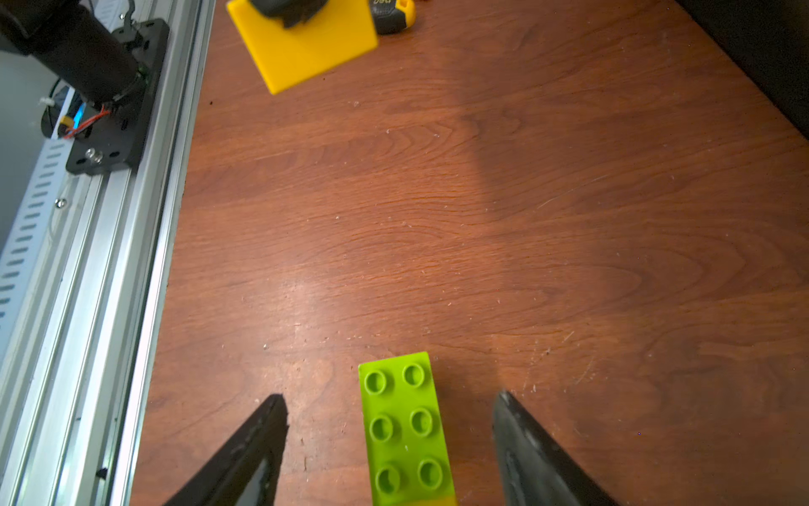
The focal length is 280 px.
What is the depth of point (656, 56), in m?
0.238
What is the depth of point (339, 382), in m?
0.184
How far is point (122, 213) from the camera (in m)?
0.260
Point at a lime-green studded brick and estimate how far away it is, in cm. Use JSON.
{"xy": [408, 461], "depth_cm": 10.9}
